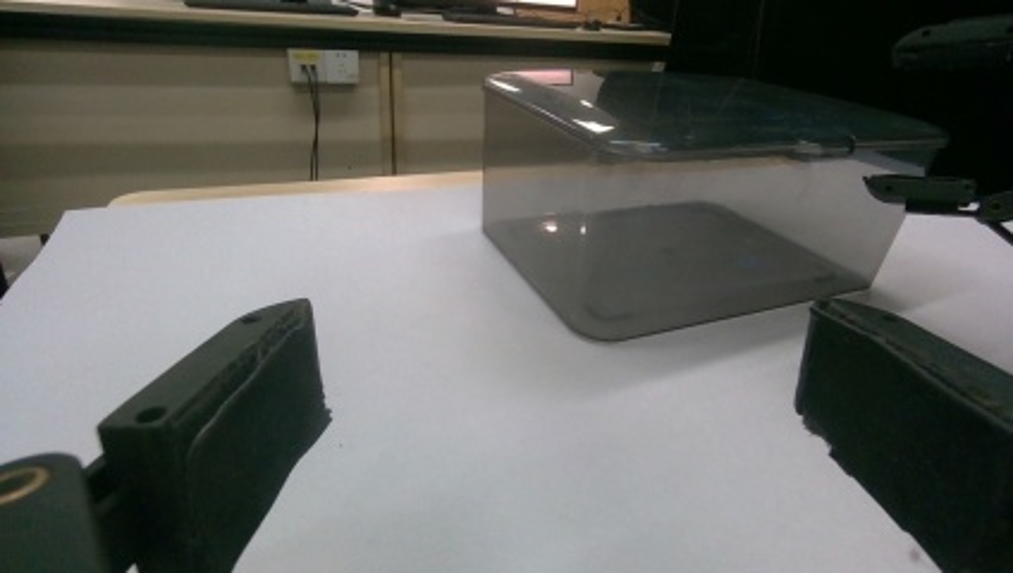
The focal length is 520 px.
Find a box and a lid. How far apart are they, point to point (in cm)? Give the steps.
Box: at (679, 208), depth ~ 23.3 cm
Lid: at (646, 113), depth ~ 24.7 cm
Offset in the image plane ~ 4.9 cm
Depth offset = 24.7 - 23.3 = 1.4 cm
Distance = sqrt(offset in the image plane**2 + depth offset**2) = sqrt(4.9**2 + 1.4**2) = 5.1 cm
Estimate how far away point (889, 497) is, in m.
0.075
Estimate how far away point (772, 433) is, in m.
0.213
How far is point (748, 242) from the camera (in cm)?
26.2
